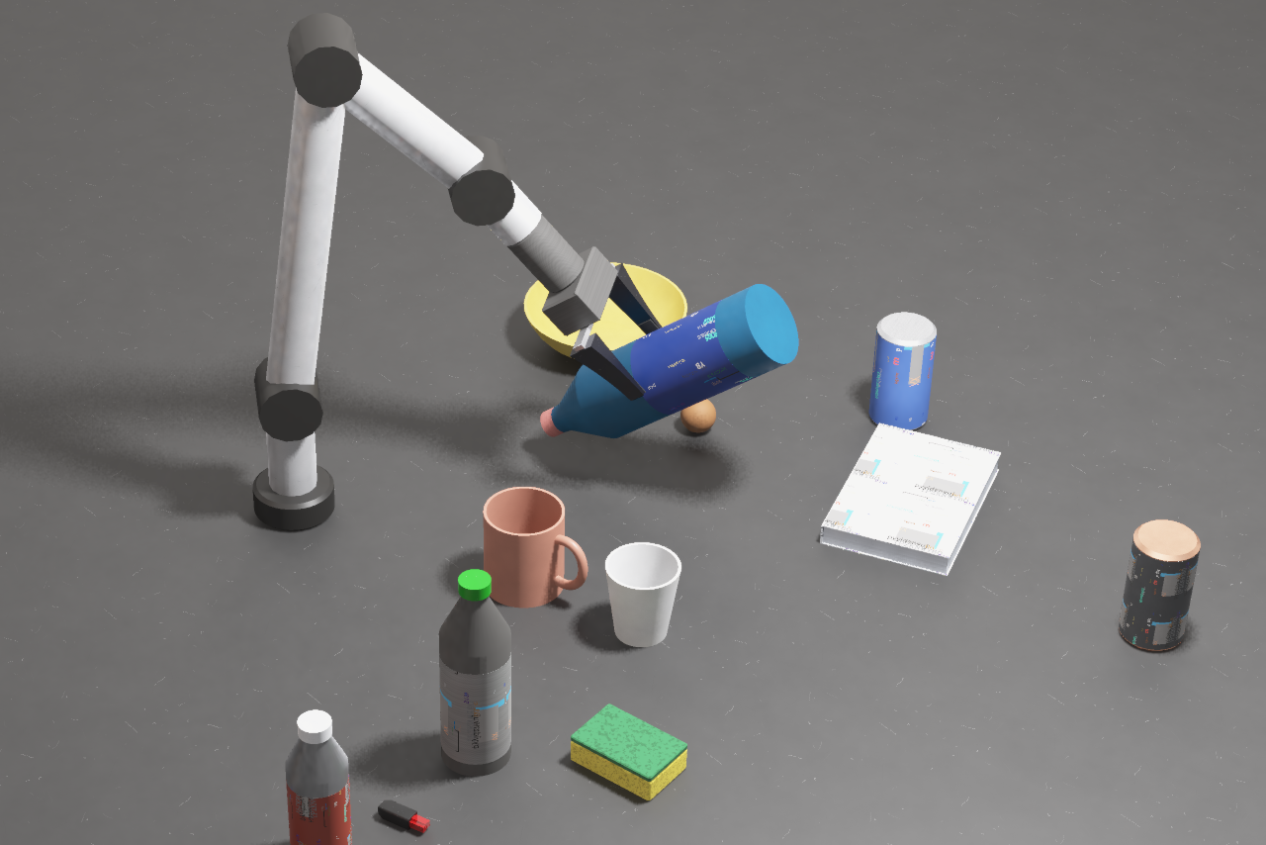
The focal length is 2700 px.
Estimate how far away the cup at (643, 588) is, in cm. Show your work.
True size ≈ 10.4 cm
Edge pixels: (643, 542), (643, 646)
Size in pixels = 646 - 542 = 104 px
Depth = focal length * true size / size in pixels = 2700 * 10.4 / 104 = 270.0 cm
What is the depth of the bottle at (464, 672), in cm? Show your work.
True size ≈ 6.5 cm
Edge pixels: (439, 672), (510, 672)
Size in pixels = 510 - 439 = 71 px
Depth = focal length * true size / size in pixels = 2700 * 6.5 / 71 = 247.2 cm
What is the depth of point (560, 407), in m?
2.915
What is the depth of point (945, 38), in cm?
381.6
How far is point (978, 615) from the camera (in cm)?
275.8
